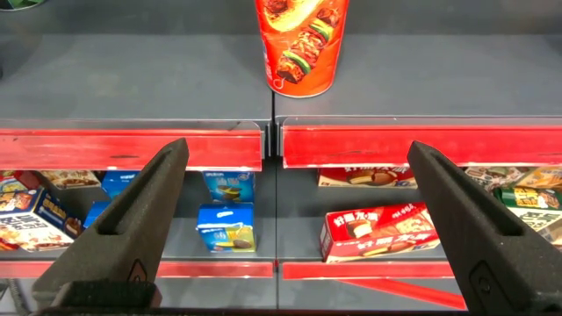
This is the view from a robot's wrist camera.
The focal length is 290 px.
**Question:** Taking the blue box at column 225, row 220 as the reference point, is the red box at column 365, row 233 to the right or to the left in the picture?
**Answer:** right

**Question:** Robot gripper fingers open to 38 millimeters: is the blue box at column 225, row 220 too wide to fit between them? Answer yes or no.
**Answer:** yes

